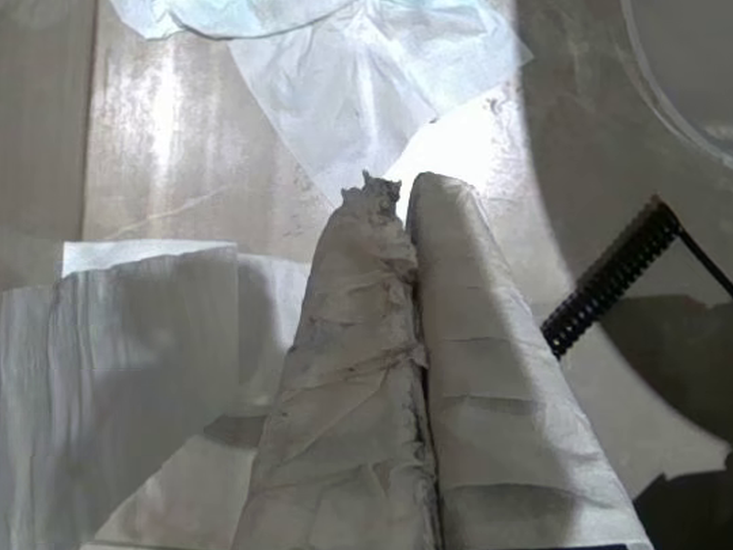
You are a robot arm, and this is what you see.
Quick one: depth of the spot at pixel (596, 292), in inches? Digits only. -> 23.3
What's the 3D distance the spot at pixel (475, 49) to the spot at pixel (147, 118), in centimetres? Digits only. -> 21.6
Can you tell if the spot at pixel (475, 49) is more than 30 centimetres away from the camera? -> Yes.
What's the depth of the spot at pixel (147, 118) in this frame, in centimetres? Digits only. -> 57.7
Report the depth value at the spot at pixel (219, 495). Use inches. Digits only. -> 24.2
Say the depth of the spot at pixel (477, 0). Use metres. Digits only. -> 0.579
